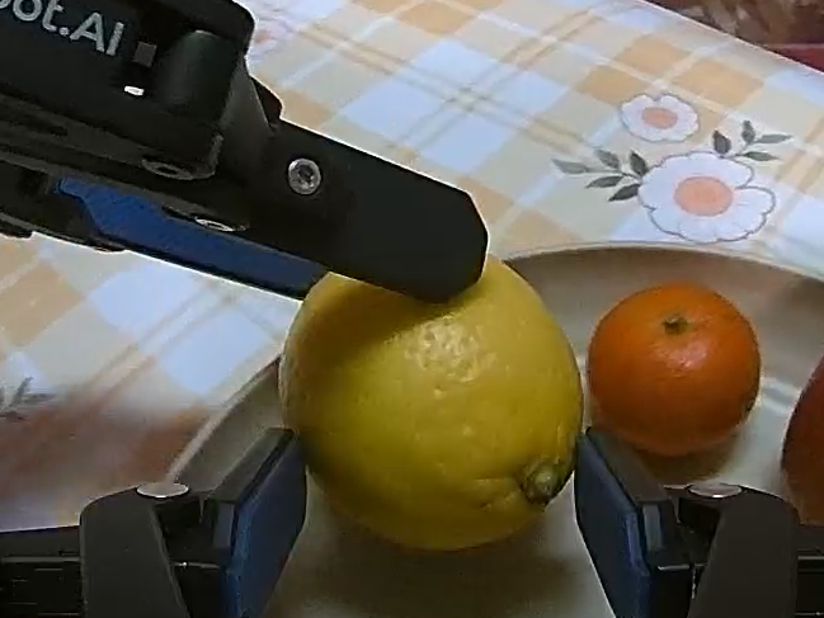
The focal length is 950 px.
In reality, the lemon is 5cm wide.
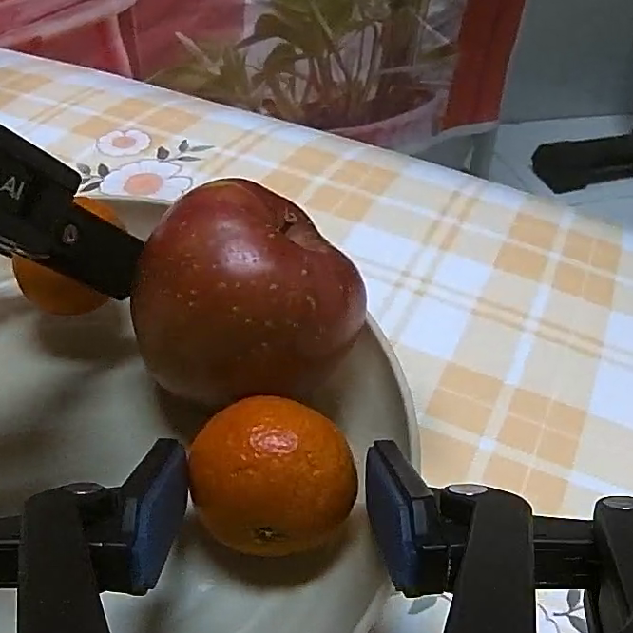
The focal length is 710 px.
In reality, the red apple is 6cm wide.
